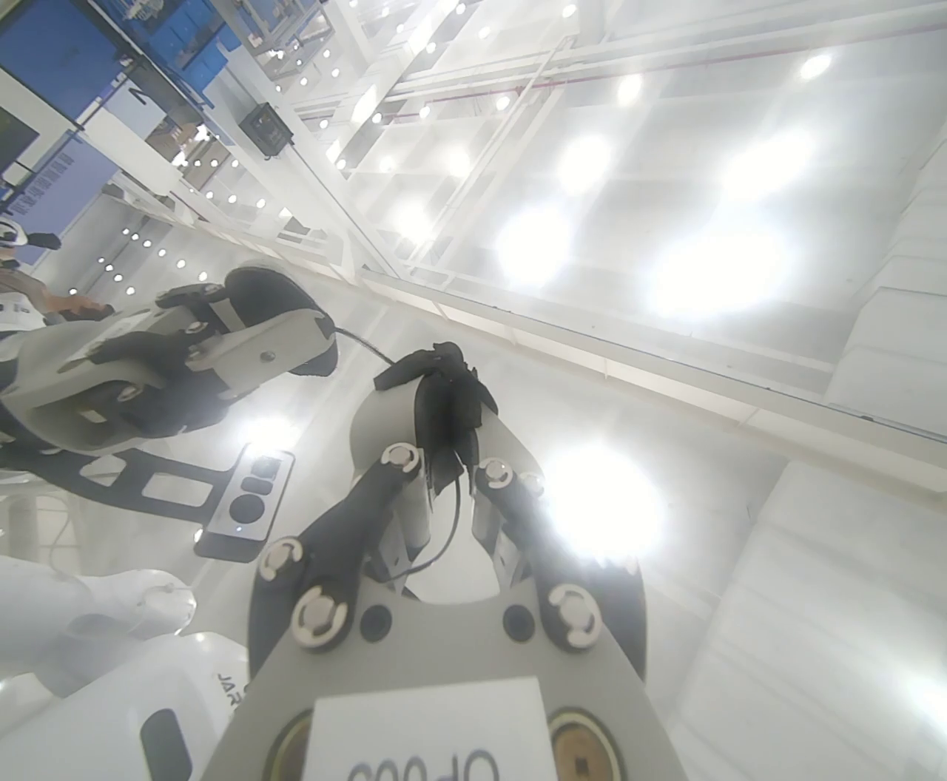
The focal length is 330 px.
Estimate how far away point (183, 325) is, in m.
0.177
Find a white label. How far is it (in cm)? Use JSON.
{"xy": [488, 731], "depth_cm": 5.1}
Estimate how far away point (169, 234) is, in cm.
616.6
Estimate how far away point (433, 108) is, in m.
5.232
